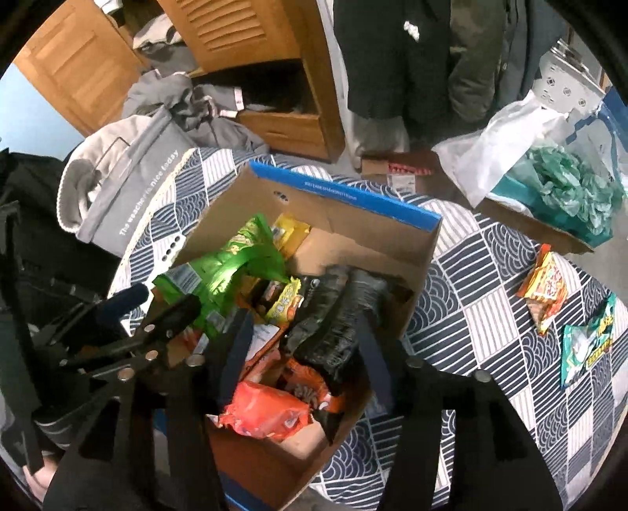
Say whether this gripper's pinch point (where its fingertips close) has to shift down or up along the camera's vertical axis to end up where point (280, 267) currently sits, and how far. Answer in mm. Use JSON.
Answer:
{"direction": "up", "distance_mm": 23}

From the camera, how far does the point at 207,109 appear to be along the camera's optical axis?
71.3cm

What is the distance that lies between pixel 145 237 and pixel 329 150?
2.001 ft

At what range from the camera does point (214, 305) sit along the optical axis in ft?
0.621

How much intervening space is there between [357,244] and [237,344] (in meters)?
0.237

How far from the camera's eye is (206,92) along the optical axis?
69.6cm

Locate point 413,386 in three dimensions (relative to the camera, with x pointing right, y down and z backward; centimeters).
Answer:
(3.6, 4.4, -6.6)

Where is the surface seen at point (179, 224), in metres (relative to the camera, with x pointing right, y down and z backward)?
(-0.234, -0.057, -0.411)

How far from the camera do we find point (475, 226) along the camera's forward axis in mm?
246

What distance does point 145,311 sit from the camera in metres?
0.358

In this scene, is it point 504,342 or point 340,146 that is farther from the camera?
point 340,146

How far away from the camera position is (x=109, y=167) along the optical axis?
0.390 m

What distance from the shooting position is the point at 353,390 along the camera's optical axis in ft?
0.570

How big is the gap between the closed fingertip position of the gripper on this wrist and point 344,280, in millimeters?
74

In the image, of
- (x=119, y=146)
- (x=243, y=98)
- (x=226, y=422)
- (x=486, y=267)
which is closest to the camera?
(x=226, y=422)

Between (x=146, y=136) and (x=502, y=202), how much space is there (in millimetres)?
696

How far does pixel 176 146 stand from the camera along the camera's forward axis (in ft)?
1.505

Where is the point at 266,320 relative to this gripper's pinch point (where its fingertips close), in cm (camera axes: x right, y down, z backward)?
(-4.2, 3.4, -12.2)

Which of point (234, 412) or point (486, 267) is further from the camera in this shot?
point (486, 267)

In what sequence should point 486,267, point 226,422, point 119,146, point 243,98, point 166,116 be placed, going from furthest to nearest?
point 243,98 → point 166,116 → point 119,146 → point 486,267 → point 226,422

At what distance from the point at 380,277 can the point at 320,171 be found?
0.744ft

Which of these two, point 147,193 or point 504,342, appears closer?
point 504,342

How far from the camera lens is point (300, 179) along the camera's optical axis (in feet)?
0.796

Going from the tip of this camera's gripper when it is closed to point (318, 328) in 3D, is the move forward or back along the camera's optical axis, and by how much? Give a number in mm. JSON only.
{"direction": "forward", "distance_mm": 59}

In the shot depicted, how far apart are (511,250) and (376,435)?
0.896 ft

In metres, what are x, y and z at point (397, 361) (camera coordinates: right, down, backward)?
(0.034, 0.039, -0.078)

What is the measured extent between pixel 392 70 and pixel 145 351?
49.6 centimetres
